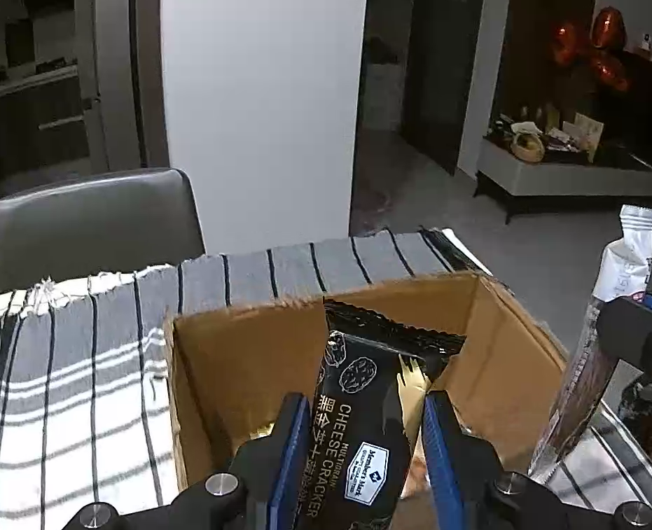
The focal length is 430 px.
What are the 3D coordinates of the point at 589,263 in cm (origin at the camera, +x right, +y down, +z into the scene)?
(138.1, -2.7, 197.0)

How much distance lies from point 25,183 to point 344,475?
3.36 meters

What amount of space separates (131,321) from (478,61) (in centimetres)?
249.3

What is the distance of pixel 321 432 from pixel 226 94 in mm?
1220

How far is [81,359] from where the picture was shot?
1.380 ft

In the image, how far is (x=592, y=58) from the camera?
6.350 ft

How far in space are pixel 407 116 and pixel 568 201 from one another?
1.45m

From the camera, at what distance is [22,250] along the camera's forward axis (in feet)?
1.76

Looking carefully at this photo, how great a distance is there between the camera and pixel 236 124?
122.8 centimetres

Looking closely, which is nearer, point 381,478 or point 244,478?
point 244,478

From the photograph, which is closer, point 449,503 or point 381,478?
point 449,503

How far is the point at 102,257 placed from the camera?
57.2cm

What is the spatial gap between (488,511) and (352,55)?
1.32 metres

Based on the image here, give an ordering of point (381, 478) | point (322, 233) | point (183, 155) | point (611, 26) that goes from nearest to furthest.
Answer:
point (381, 478) < point (183, 155) < point (322, 233) < point (611, 26)

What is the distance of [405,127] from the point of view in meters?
3.35

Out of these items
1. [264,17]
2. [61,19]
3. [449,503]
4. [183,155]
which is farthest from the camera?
[61,19]

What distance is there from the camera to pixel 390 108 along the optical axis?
10.940 feet

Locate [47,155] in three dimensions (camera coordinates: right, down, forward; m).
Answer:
(-2.099, -0.846, 2.679)

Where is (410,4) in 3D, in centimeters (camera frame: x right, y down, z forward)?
(61.5, -208.9, 293.6)

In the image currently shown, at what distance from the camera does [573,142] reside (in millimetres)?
2146

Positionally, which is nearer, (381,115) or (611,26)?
(611,26)

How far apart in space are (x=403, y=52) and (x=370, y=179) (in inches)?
53.82

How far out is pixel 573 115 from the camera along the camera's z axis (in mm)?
2235
